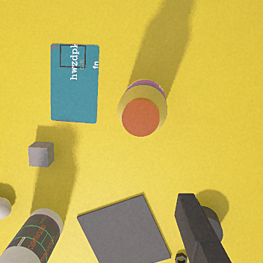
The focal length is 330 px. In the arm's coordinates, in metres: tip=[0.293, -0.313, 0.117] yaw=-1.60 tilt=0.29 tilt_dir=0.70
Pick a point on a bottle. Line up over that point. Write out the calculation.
Bottle: pixel (143, 107)
Spot straight below the gripper: (123, 119)
Gap right in the picture ≈ 0.015 m
Gap up in the picture ≈ 0.010 m
Picture right, in the arm's axes = (cos(yaw), sin(yaw)) = (cos(-1.60), sin(-1.60)) = (-0.029, -1.000)
Picture up, in the arm's axes = (-sin(yaw), cos(yaw)) = (1.000, -0.029)
Move = gap right * picture right + gap up * picture up = 0.015 * (-0.029, -1.000) + 0.010 * (1.000, -0.029) = (0.010, -0.015) m
Goal = tip + move = (0.293, -0.313) + (0.010, -0.015) = (0.303, -0.328) m
Distance to move = sqrt(0.010^2 + (-0.015)^2) = 0.018 m
Lined up before moving (within 0.02 m)? 0.018 < 0.02, so yes
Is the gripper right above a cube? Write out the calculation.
Cube: pixel (41, 154)
Spot straight below the gripper: (123, 119)
Gap right in the picture ≈ -0.097 m
Gap up in the picture ≈ -0.064 m
Picture right, in the arm's axes = (cos(yaw), sin(yaw)) = (cos(-1.60), sin(-1.60)) = (-0.029, -1.000)
Picture up, in the arm's axes = (-sin(yaw), cos(yaw)) = (1.000, -0.029)
Move = gap right * picture right + gap up * picture up = -0.097 * (-0.029, -1.000) + (-0.064) * (1.000, -0.029) = (-0.061, 0.099) m
Goal = tip + move = (0.293, -0.313) + (-0.061, 0.099) = (0.232, -0.214) m
Distance to move = sqrt((-0.061)^2 + 0.099^2) = 0.116 m
Lined up (within 0.02 m)? 0.116 >= 0.02, so no
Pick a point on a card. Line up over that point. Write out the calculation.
Card: pixel (74, 82)
Spot straight below the gripper: (123, 119)
Gap right in the picture ≈ -0.065 m
Gap up in the picture ≈ 0.015 m
Picture right, in the arm's axes = (cos(yaw), sin(yaw)) = (cos(-1.60), sin(-1.60)) = (-0.029, -1.000)
Picture up, in the arm's axes = (-sin(yaw), cos(yaw)) = (1.000, -0.029)
Move = gap right * picture right + gap up * picture up = -0.065 * (-0.029, -1.000) + 0.015 * (1.000, -0.029) = (0.017, 0.065) m
Goal = tip + move = (0.293, -0.313) + (0.017, 0.065) = (0.310, -0.248) m
Distance to move = sqrt(0.017^2 + 0.065^2) = 0.067 m
Lined up before moving (within 0.02 m)? 0.067 >= 0.02, so no
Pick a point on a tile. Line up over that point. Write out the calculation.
Tile: pixel (124, 234)
Spot straight below the gripper: (123, 119)
Gap right in the picture ≈ 0.000 m
Gap up in the picture ≈ -0.165 m
Picture right, in the arm's axes = (cos(yaw), sin(yaw)) = (cos(-1.60), sin(-1.60)) = (-0.029, -1.000)
Picture up, in the arm's axes = (-sin(yaw), cos(yaw)) = (1.000, -0.029)
Move = gap right * picture right + gap up * picture up = 0.000 * (-0.029, -1.000) + (-0.165) * (1.000, -0.029) = (-0.165, 0.005) m
Goal = tip + move = (0.293, -0.313) + (-0.165, 0.005) = (0.128, -0.308) m
Distance to move = sqrt((-0.165)^2 + 0.005^2) = 0.165 m
Lined up before moving (within 0.02 m)? 0.165 >= 0.02, so no
